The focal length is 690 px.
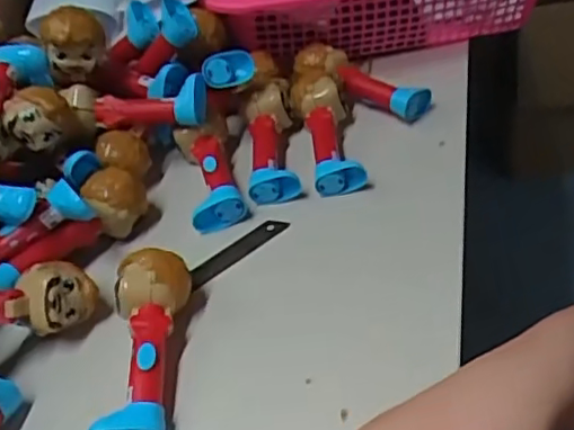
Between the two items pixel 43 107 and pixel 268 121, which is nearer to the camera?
pixel 43 107

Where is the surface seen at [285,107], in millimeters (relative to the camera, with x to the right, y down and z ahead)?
(0, -88, 564)

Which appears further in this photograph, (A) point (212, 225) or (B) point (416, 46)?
(B) point (416, 46)

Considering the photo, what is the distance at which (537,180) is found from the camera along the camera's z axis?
158.3 cm

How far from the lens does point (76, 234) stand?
0.475m

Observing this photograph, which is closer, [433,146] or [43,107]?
[43,107]

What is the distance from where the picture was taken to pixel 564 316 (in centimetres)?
31.7

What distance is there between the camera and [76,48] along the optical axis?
20.49 inches

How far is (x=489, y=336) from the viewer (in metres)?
1.674

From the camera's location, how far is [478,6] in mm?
631

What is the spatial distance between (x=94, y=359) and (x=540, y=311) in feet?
5.039

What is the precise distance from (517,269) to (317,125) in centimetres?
132.3

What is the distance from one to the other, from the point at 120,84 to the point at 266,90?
0.380ft

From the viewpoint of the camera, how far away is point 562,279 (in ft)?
5.800

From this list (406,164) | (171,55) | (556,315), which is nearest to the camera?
(556,315)

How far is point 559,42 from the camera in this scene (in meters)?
1.336

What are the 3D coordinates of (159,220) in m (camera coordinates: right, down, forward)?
(-0.094, 0.004, 0.526)

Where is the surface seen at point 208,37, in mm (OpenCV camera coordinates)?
(-65, -147, 582)

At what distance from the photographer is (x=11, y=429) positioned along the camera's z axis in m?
0.399

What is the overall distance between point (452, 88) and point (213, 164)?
236 millimetres

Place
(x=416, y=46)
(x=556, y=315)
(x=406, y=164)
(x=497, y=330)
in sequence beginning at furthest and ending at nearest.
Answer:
1. (x=497, y=330)
2. (x=416, y=46)
3. (x=406, y=164)
4. (x=556, y=315)

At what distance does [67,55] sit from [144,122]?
0.072 metres
